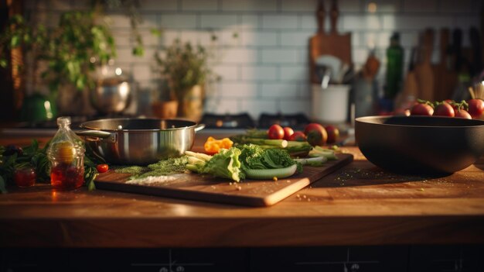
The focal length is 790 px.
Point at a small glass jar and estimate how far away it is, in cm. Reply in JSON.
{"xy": [66, 157], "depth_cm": 157.8}
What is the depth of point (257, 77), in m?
3.353
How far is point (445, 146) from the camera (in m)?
1.649
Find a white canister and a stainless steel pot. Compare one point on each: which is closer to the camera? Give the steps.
White canister: at (330, 103), depth ≈ 311.2 cm
Stainless steel pot: at (138, 139), depth ≈ 171.3 cm
Compare the depths: 171.3 < 311.2
Closer: stainless steel pot
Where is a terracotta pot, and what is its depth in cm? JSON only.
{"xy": [192, 104], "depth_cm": 318.6}
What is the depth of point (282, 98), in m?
3.375
